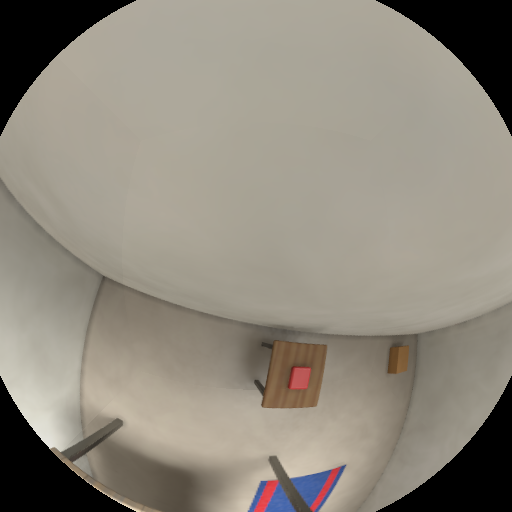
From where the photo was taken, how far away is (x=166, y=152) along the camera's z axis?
0.095m

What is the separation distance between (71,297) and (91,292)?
0.729 ft

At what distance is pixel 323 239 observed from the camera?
15.6 centimetres

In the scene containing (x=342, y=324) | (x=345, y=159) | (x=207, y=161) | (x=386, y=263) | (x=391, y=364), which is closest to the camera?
(x=345, y=159)

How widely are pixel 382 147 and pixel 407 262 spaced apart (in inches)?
6.44

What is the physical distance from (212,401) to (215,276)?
3.562ft

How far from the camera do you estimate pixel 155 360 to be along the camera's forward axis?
86.8cm

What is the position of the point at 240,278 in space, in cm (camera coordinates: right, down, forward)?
(-2.7, 4.0, 29.8)

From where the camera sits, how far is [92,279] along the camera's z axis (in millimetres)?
874

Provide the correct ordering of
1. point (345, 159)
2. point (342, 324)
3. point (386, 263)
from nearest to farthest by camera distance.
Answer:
point (345, 159) < point (386, 263) < point (342, 324)

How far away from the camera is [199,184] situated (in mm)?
122

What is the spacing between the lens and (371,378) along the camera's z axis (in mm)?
1020

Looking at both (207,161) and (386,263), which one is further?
(386,263)

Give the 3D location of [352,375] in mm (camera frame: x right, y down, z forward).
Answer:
(817, 1011, 1027)

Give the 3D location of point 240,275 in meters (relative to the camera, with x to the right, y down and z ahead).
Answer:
(-0.026, 0.033, 0.285)

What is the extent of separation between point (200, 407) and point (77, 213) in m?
1.253

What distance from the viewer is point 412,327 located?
27.92 inches

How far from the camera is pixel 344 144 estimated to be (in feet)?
0.239

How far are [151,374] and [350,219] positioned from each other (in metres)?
1.350

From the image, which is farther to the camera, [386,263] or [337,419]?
[337,419]

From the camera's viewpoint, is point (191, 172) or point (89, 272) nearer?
point (191, 172)

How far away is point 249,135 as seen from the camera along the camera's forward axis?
0.081 metres

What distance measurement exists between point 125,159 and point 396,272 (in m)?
0.335
